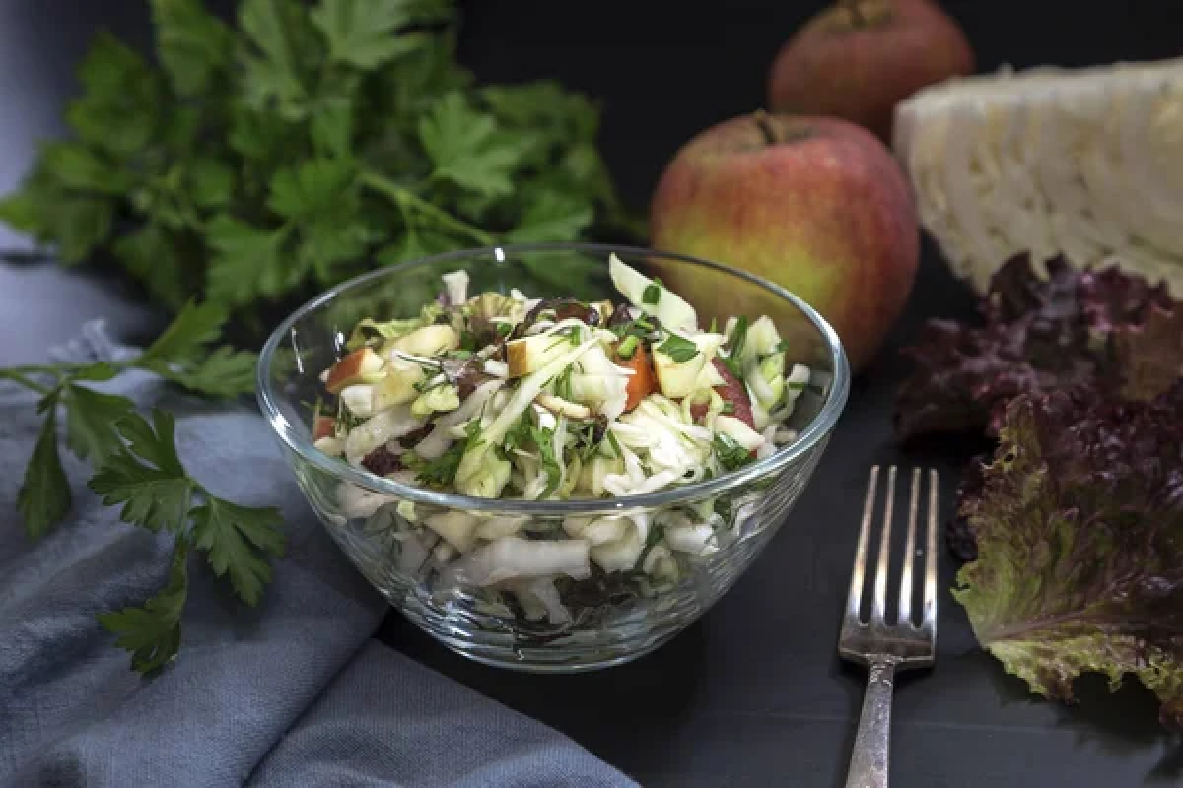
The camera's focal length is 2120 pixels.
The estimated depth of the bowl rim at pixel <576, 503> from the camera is 46.5 centimetres.
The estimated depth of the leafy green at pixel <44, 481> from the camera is 55.6 centimetres.
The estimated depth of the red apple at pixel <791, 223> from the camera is 63.5 centimetres.
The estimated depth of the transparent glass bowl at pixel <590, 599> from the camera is 49.2 centimetres.
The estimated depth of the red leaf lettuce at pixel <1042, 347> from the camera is 61.4 centimetres.
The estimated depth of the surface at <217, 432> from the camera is 59.5 centimetres.
